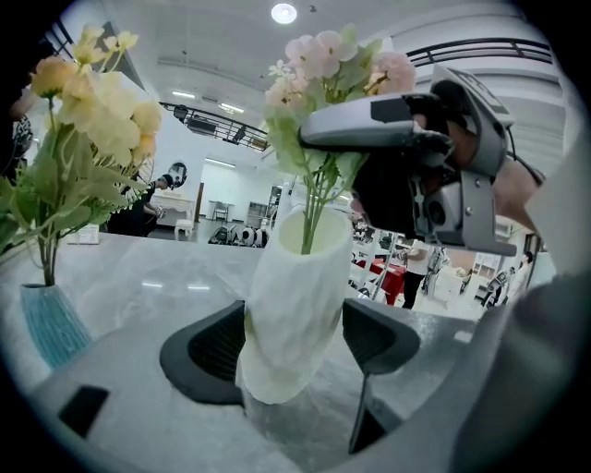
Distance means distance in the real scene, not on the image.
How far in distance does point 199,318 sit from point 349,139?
0.997 ft

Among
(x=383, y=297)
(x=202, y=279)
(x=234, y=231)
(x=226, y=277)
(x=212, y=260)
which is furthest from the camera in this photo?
(x=234, y=231)

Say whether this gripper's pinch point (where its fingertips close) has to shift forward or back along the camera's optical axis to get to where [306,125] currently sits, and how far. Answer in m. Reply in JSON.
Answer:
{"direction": "back", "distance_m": 0.023}

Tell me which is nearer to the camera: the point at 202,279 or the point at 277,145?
the point at 277,145

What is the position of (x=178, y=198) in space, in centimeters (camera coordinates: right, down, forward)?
(-235.8, -69.8, 228.4)

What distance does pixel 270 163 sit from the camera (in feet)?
13.858

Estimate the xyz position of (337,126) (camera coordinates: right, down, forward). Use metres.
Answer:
(0.028, -0.072, 0.078)

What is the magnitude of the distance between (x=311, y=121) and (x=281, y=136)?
2.7 cm

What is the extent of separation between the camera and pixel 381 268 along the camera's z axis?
1.762m

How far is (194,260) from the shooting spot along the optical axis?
0.365 m

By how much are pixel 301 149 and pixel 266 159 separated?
4.963 m

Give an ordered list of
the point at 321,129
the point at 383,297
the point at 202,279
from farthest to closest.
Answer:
the point at 383,297
the point at 202,279
the point at 321,129

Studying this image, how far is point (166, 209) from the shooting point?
2.220 m

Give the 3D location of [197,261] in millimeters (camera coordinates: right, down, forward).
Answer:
(-294, 87, 361)

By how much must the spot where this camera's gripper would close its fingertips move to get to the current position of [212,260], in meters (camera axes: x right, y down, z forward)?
(-0.270, 0.036, 0.289)

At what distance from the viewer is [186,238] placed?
2.321 metres

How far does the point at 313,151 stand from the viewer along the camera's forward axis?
0.322 feet

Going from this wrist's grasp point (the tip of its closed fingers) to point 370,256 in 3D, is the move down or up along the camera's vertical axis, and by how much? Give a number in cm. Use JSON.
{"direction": "down", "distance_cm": 18.7}

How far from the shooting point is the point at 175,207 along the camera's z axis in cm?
225.5

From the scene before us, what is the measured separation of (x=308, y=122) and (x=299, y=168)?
0.036 m

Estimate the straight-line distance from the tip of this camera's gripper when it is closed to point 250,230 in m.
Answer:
2.945

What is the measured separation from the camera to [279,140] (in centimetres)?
9.9

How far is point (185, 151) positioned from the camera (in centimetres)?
236.7

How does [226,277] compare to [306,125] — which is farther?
[226,277]

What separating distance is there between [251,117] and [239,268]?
28.830 feet

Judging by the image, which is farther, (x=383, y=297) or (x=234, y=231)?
(x=234, y=231)

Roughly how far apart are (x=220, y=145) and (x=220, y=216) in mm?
2562
